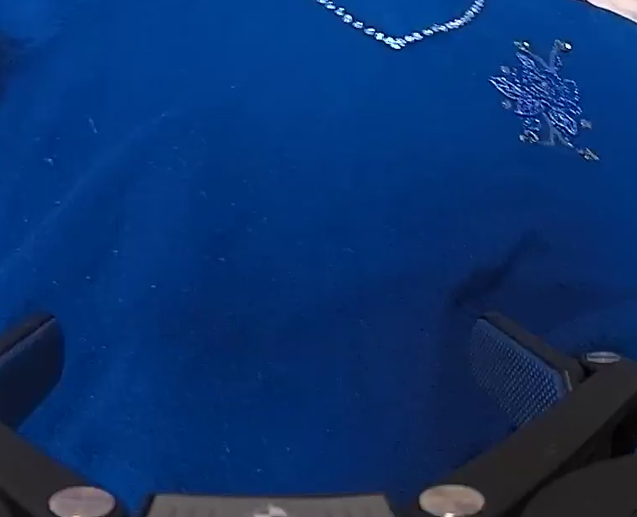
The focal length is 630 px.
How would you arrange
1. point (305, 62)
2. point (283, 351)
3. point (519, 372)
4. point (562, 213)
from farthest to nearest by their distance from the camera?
point (305, 62) > point (562, 213) > point (283, 351) > point (519, 372)

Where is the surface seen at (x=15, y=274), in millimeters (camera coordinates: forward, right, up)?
(204, -106, -8)

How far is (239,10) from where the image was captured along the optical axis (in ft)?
1.098

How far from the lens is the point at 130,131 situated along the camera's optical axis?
258 millimetres

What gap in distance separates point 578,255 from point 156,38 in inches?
9.15

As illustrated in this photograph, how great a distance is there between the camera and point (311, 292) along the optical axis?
0.735 feet

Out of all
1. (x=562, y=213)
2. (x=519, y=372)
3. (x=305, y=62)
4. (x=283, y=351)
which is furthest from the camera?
(x=305, y=62)

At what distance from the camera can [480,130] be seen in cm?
30.4

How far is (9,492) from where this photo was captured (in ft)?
0.204

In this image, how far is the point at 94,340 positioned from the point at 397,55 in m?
0.230

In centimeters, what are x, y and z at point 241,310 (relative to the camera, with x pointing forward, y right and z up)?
(21.4, -2.6, -1.8)

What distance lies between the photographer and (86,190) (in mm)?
232

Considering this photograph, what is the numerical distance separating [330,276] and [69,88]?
15.1cm

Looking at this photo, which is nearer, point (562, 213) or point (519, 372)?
point (519, 372)

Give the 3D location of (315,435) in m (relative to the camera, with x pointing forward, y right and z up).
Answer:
(0.190, 0.000, -0.055)

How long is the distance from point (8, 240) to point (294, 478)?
13.3 centimetres

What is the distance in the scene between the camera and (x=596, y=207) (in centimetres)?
28.4

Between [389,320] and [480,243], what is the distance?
0.059 m

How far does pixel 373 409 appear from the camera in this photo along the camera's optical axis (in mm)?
199

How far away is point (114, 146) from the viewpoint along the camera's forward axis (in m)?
0.252

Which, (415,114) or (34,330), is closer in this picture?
(34,330)

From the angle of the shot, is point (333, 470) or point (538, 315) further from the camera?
point (538, 315)

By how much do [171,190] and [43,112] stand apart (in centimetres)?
7.7
